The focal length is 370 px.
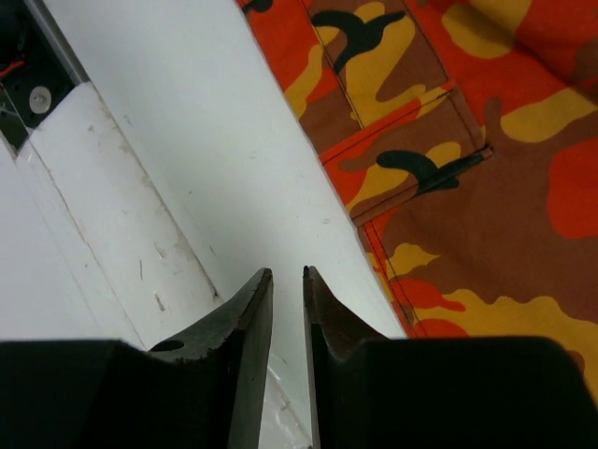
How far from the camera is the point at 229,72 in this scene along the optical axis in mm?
328

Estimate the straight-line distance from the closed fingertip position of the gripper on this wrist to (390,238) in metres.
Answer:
0.15

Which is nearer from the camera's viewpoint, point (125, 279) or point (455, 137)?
point (455, 137)

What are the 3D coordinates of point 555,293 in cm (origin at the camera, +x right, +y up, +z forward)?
(16.9, -4.4, 24.2)

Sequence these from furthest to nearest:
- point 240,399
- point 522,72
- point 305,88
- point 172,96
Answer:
point 172,96, point 305,88, point 522,72, point 240,399

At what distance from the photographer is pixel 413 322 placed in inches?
10.78

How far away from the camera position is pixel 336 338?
0.08 meters

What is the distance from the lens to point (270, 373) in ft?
1.02

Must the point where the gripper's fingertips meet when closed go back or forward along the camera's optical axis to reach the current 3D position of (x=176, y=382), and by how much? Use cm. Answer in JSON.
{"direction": "back", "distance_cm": 10.4}

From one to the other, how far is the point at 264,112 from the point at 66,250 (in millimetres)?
253

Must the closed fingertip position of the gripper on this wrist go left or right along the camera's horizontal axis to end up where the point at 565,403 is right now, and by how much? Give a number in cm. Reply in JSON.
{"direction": "right", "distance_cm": 2.7}

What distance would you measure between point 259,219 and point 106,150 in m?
0.18

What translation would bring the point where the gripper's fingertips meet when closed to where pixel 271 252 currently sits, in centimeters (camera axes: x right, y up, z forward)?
(-2.0, -0.2, 16.4)

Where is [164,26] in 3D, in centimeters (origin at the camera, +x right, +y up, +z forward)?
(-13.0, 19.2, 35.0)

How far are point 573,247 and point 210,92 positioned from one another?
309mm

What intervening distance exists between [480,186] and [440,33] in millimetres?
119

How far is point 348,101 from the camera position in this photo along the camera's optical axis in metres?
0.29

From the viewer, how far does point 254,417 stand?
0.302ft

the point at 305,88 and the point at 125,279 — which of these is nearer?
the point at 305,88

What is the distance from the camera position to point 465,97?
0.857 ft

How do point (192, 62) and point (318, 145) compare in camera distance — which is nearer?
point (318, 145)

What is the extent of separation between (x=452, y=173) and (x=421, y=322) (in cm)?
11.0

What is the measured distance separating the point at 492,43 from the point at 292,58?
151mm

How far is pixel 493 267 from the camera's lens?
0.25 metres

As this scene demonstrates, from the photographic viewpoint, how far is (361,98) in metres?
0.29

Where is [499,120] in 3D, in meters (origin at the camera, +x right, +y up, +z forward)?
(0.138, 0.075, 0.255)

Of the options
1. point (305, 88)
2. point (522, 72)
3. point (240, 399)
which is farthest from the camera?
point (305, 88)
